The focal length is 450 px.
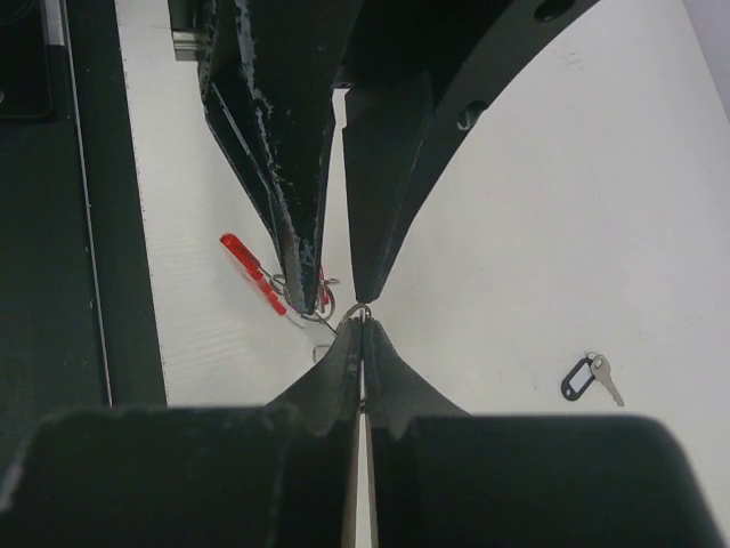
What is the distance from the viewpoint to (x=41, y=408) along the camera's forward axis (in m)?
0.285

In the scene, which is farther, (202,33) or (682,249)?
(682,249)

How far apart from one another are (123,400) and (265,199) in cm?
22.7

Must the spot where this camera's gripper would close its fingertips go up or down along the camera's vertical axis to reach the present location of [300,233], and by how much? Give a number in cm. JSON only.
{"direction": "up", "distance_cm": 3.1}

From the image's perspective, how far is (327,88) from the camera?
0.314ft

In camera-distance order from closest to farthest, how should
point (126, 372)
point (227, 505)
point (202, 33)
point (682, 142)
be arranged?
point (227, 505), point (202, 33), point (126, 372), point (682, 142)

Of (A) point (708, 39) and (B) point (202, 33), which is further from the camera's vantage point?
(A) point (708, 39)

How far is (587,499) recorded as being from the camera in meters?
0.030

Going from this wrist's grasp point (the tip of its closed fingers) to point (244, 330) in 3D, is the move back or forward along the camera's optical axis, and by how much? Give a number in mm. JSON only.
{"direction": "forward", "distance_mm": 186}

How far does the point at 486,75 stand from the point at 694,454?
49.1 cm

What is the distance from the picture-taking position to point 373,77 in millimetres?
135

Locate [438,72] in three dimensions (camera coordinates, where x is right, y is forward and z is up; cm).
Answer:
(1.7, 10.6, 5.0)

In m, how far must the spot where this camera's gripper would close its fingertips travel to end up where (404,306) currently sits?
0.231

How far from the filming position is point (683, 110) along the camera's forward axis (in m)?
0.545

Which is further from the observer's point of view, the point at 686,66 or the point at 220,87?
the point at 686,66

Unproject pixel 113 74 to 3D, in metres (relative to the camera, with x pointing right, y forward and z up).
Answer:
(-0.201, 0.350, 0.163)

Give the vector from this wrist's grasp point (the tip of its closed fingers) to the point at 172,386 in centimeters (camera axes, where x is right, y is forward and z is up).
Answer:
(-13.5, 16.4, -5.8)

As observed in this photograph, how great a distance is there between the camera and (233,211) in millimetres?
353

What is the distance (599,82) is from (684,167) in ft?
0.471

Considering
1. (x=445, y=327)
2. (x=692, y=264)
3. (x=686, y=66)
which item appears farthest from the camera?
(x=686, y=66)

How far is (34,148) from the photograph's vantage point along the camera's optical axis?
0.317 m

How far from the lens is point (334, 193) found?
0.382 m

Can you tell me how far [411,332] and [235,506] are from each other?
349 mm

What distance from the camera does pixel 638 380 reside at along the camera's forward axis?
1.419 ft

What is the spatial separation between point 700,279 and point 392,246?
49.7 centimetres

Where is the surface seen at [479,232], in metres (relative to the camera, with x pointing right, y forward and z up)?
(0.106, 0.416, 0.045)

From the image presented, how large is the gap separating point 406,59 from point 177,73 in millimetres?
319
